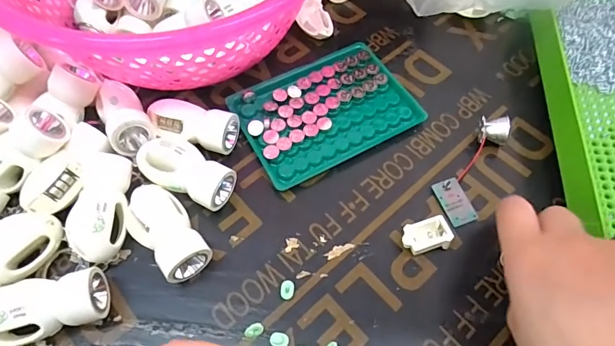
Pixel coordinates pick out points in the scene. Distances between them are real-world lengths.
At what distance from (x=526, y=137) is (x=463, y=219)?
91 mm

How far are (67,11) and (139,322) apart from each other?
26.5cm

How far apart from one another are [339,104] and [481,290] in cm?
16.4

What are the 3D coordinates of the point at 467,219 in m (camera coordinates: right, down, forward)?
(0.107, 0.031, 0.279)

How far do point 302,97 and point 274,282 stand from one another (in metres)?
0.143

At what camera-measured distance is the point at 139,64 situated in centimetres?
26.8

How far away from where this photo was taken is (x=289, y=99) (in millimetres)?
322

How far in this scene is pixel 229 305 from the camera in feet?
0.829

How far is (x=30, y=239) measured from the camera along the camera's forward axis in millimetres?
249

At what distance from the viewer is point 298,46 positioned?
1.179ft

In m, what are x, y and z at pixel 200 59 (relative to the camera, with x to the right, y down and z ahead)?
(-0.070, -0.074, 0.271)

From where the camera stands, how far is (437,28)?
0.377 metres

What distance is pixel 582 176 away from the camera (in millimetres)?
258

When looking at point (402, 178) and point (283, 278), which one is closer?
point (283, 278)

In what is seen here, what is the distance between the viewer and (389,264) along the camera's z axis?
0.266 m

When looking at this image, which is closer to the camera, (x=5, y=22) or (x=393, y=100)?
(x=5, y=22)

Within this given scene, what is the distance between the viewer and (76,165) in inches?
10.78

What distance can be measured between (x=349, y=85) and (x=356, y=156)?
0.061m

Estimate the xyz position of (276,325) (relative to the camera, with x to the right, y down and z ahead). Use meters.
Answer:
(-0.018, 0.091, 0.247)

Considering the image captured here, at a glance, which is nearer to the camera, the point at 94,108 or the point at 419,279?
the point at 419,279
